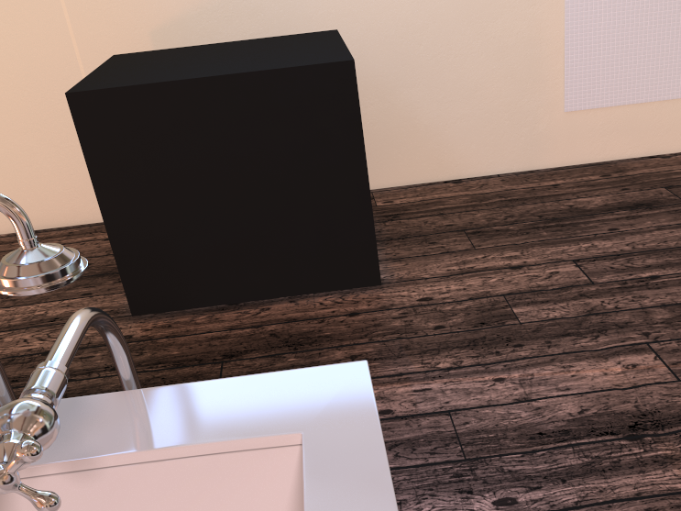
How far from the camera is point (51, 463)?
34.9 inches

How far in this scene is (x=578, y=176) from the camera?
145 inches

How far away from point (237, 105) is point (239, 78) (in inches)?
3.2

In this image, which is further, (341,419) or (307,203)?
(307,203)

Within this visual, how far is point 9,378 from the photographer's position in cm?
249

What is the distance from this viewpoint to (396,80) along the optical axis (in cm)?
364

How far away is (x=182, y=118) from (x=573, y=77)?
1.96 metres

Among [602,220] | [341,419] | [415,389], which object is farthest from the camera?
[602,220]

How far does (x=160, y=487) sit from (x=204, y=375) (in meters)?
1.49

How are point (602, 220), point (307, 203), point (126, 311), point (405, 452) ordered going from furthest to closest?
1. point (602, 220)
2. point (126, 311)
3. point (307, 203)
4. point (405, 452)

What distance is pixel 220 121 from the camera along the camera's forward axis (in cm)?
254

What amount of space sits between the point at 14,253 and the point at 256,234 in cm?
210

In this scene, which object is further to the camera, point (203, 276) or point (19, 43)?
point (19, 43)

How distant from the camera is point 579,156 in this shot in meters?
3.84

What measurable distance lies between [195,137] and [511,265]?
117 cm

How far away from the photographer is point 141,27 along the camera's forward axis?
3484 mm

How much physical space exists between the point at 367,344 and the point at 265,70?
88 cm

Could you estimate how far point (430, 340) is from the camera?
241 cm

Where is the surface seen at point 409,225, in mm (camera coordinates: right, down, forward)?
(283, -124, 3343)

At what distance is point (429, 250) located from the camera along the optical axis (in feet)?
10.1

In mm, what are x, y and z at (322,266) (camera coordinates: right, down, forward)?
(-62, 38, 2772)

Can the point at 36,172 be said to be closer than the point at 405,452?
No

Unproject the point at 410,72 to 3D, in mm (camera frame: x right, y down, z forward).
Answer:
(310, -807, 3631)
